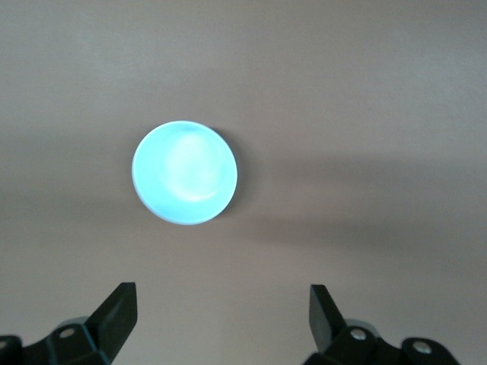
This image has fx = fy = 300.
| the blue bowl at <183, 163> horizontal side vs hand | left |
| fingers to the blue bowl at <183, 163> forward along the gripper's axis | 0.210 m |
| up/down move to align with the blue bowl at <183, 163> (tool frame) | 0.061 m up |
